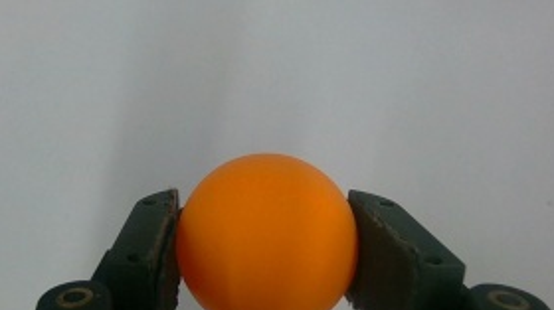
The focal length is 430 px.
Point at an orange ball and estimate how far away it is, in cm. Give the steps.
Location: (268, 226)
Endpoints: (177, 243), (357, 243)
Apparent span = 357 - 177 = 180 px
True span ~ 3.6 cm
Depth = focal length * true span / apparent span = 430 * 3.6 / 180 = 8.6 cm
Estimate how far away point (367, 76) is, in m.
0.24
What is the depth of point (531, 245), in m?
0.21
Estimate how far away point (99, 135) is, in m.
0.28
